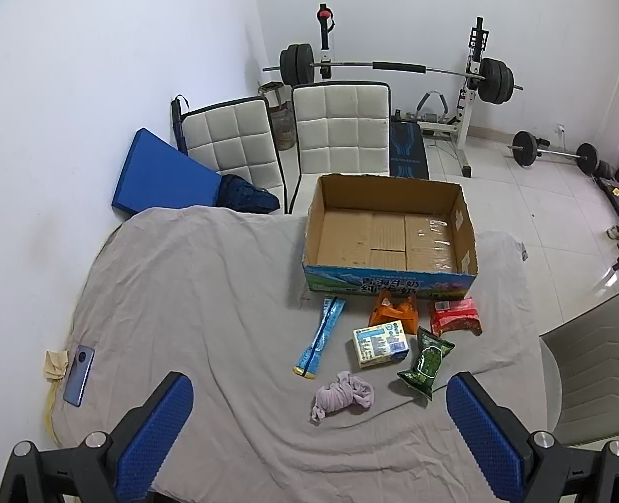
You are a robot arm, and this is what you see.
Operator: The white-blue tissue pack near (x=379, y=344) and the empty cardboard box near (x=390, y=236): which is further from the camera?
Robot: That would be the empty cardboard box.
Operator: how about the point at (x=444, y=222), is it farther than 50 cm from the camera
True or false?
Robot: true
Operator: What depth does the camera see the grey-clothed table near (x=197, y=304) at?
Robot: It's about 64.0 cm away.
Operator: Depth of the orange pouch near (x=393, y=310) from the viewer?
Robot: Somewhere near 54.8 cm.
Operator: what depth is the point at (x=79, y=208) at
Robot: Somewhere near 68.2 cm.
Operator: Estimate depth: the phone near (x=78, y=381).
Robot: Roughly 53.6 cm.
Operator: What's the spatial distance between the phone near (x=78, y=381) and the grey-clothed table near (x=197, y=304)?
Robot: My estimate is 37.7 cm.
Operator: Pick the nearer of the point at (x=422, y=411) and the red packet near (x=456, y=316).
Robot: Pretty sure it's the point at (x=422, y=411).
